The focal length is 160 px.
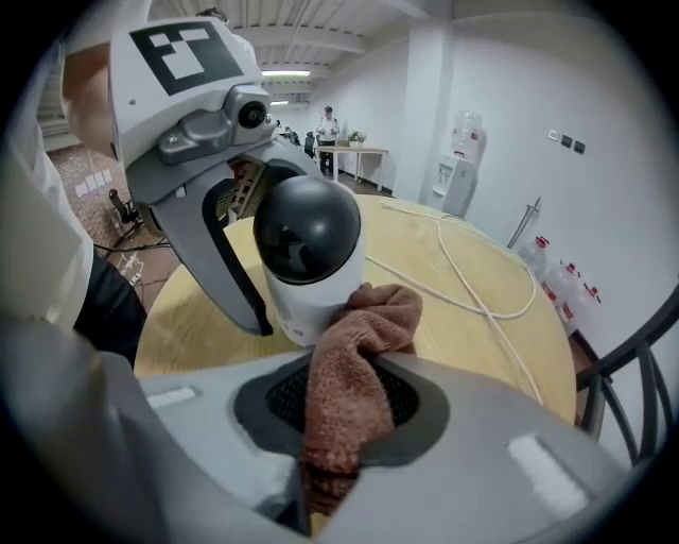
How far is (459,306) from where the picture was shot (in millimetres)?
153

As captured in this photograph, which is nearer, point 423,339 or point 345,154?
point 423,339

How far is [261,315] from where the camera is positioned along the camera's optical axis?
0.076 m

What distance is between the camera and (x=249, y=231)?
0.257 meters

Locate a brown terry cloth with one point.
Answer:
(357, 360)

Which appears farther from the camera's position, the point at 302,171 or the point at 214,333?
the point at 214,333

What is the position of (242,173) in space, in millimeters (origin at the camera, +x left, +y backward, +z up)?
(74, -95, 68)

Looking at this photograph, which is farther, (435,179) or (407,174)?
(407,174)

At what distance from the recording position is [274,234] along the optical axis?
7.2 cm

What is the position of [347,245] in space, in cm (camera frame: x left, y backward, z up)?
(-0.2, -7.7, 1.1)

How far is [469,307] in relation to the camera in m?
0.149

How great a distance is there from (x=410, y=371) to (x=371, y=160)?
3.315m

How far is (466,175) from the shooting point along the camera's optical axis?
1.201m

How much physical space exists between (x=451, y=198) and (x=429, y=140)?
0.702m

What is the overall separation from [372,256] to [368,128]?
3271 mm

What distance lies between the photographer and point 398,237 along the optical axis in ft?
0.812

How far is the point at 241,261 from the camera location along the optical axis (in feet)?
0.655

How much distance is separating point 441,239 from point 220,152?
0.992 ft
